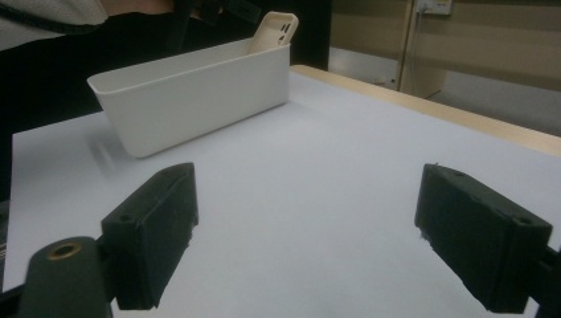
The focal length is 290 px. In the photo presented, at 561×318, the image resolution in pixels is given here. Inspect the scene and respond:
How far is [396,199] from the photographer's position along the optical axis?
28.1 centimetres

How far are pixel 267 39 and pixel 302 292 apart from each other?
397mm

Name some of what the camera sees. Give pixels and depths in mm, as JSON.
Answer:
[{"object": "light sleeve", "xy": [53, 13], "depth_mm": 314}, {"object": "cream phone case", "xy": [277, 31], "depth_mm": 462}, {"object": "white sheet", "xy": [311, 172], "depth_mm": 328}, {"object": "long white bin", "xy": [192, 96], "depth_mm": 374}]

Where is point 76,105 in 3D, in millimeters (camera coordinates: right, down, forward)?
(-516, -135, 722)

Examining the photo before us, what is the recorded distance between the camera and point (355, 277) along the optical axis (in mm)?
217

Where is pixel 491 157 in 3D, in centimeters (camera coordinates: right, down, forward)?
(23.8, -0.2, 32.1)

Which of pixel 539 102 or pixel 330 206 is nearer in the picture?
pixel 330 206

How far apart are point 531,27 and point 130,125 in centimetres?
154.0

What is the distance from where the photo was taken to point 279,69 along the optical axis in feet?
1.45

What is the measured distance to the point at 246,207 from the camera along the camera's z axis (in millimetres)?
288

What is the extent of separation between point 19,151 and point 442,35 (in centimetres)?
169.2

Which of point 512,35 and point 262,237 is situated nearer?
point 262,237

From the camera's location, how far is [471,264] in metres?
0.08

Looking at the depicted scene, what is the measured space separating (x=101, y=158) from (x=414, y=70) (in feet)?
5.87

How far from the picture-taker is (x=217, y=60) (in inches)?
18.71

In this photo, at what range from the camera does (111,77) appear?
39.6 centimetres

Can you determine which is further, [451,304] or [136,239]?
[451,304]

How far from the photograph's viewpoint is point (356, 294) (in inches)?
8.10
